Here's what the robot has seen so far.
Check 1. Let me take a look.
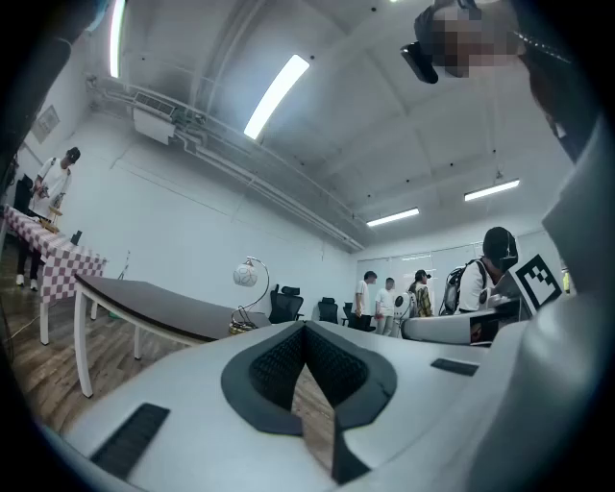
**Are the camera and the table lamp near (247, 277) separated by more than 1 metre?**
No

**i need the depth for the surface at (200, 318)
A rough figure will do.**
~0.6 metres

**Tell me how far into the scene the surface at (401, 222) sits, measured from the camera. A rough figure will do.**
~3.6 metres

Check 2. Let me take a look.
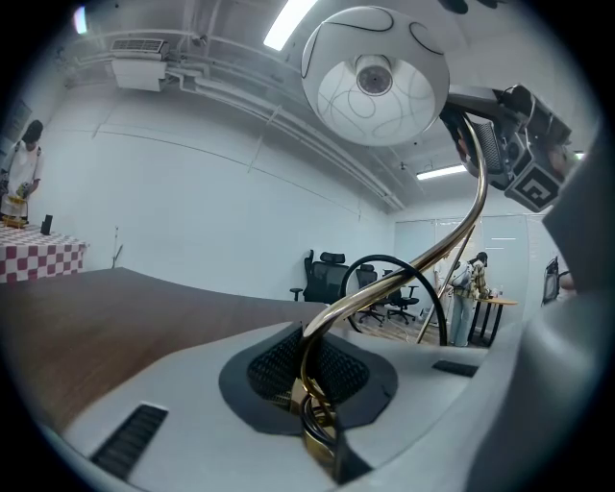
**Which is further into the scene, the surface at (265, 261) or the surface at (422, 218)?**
The surface at (422, 218)

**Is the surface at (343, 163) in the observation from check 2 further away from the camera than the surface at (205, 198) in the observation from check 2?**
Yes

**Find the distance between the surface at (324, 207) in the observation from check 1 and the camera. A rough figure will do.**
~3.7 metres

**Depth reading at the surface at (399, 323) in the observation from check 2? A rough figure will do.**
~2.3 metres

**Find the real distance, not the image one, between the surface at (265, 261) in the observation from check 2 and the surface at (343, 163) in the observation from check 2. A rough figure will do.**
~2.0 metres

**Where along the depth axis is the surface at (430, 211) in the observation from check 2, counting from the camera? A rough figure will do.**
~2.8 metres

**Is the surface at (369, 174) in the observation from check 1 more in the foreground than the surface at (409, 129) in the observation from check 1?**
No

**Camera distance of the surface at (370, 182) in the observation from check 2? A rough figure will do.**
~2.5 metres

